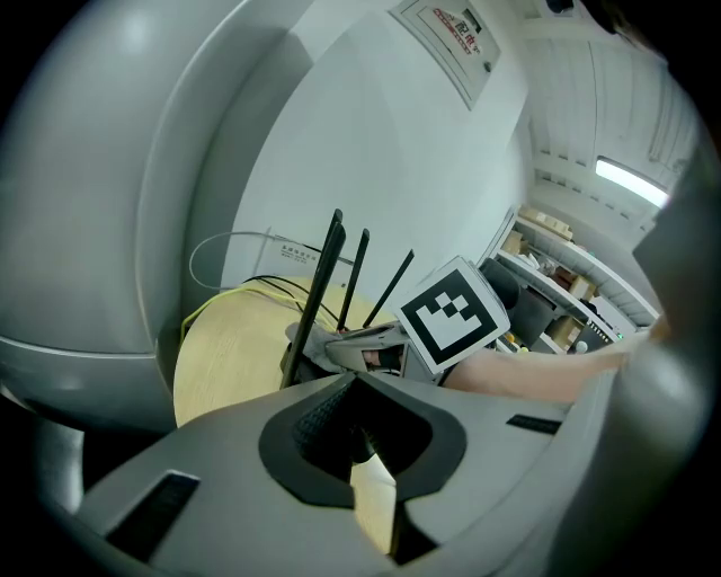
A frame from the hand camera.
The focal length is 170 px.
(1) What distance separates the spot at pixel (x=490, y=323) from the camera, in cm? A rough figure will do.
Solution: About 10cm.
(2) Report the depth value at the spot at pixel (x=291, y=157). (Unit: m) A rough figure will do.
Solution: The camera is 0.35m from the spot at pixel (x=291, y=157).
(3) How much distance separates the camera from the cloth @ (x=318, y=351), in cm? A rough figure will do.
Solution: That's 22cm.
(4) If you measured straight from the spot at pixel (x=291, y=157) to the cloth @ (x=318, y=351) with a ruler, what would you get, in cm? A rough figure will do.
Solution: About 44cm apart.
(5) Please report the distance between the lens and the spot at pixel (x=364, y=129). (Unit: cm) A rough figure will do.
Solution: Depth: 37cm.
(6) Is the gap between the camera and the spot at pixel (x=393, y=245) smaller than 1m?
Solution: Yes
